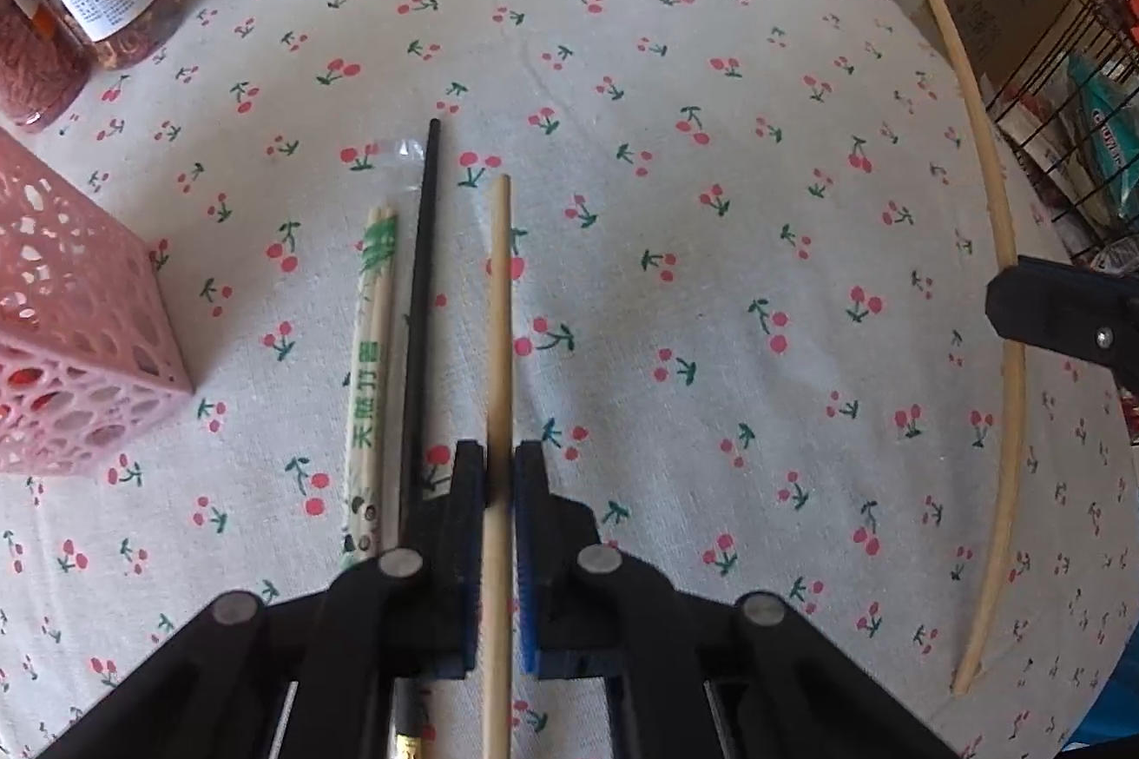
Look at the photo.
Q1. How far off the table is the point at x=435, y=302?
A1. ~0.0cm.

